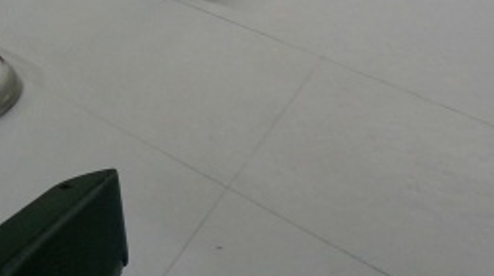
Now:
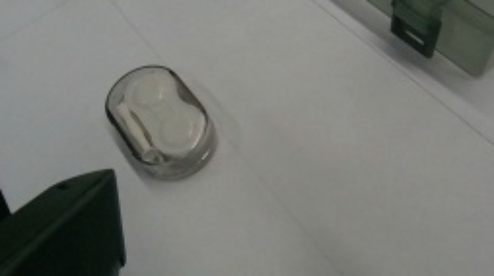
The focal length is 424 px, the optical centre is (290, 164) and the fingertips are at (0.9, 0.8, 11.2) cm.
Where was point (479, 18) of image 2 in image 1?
out of view
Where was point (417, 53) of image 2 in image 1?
out of view
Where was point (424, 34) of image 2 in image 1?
out of view
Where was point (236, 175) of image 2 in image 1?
[45, 104]
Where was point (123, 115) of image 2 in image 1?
out of view
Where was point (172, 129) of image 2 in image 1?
out of view
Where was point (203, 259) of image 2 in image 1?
[27, 171]
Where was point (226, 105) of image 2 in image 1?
[24, 56]
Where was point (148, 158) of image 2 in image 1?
out of view
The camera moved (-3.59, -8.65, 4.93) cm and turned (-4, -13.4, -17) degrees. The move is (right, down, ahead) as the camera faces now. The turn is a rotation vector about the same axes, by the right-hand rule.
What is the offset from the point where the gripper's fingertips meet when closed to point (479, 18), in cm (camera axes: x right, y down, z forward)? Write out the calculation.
Same point in image 1: out of view, so can't triangulate
Estimated depth ~ 18.0 cm
Right of the camera = (x - centre x) * depth / focal length = (479 - 290) * 18.0 / 424 = 8.0 cm
Down from the camera = (y - centre y) * depth / focal length = (18 - 164) * 18.0 / 424 = -6.2 cm
Offset = (right, down, depth) - fingertips = (8.0, -6.2, 18.0) - (0.9, 0.8, 11.2) = (7.1, -7.0, 6.8) cm
Would the fingertips close on that exact spot? no
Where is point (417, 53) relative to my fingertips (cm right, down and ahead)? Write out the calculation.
Same point in image 1: out of view, so can't triangulate
Estimated depth ~ 22.2 cm
Right of the camera = (x - centre x) * depth / focal length = (417 - 290) * 22.2 / 424 = 6.6 cm
Down from the camera = (y - centre y) * depth / focal length = (53 - 164) * 22.2 / 424 = -5.8 cm
Offset = (right, down, depth) - fingertips = (6.6, -5.8, 22.2) - (0.9, 0.8, 11.2) = (5.7, -6.6, 11.0) cm
Would the fingertips close on that exact spot? no
